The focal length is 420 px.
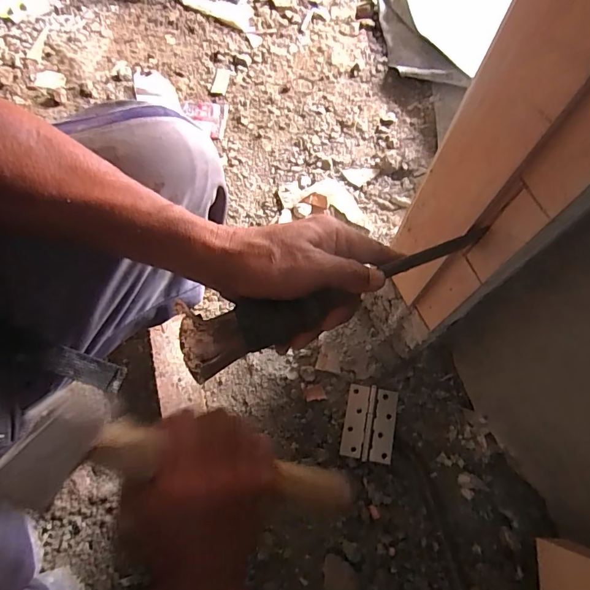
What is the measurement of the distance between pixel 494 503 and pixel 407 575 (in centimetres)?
14.8

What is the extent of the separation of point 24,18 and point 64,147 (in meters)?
0.936

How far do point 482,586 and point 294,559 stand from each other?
238 mm

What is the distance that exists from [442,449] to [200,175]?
1.593 ft

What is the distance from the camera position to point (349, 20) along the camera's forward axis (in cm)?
100.8

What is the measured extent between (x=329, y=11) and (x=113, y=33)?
502 millimetres

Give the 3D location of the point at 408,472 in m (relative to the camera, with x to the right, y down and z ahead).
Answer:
(0.158, 0.246, 0.588)

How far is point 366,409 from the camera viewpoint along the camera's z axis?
60.5 cm

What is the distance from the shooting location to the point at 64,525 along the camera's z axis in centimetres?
55.5

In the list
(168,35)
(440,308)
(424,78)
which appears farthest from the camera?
(168,35)

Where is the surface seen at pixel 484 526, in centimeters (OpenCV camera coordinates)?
(24.9, 30.4, 55.7)

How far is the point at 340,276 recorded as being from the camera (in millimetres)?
296

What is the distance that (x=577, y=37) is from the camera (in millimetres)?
206

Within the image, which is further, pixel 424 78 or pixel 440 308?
pixel 424 78

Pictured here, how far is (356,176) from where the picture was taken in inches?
31.70

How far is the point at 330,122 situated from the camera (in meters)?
0.865

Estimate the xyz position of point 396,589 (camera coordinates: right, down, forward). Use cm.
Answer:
(12.9, 37.3, 53.6)

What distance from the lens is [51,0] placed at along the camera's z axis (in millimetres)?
975

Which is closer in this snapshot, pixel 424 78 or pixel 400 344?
pixel 400 344

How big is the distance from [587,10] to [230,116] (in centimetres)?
76.1

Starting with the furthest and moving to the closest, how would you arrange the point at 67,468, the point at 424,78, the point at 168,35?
the point at 168,35, the point at 424,78, the point at 67,468

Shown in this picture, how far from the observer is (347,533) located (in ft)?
1.836

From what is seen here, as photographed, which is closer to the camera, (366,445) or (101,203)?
(101,203)
